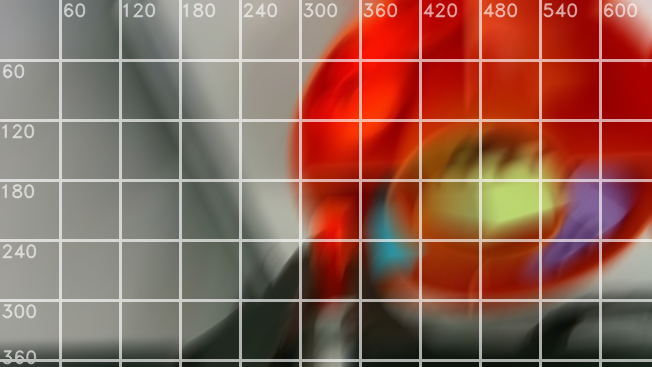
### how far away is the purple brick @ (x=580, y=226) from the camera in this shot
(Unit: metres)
Around 0.220m

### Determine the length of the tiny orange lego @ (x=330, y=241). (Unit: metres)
Around 0.025m

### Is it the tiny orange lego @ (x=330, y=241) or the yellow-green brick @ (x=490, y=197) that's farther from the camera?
The yellow-green brick

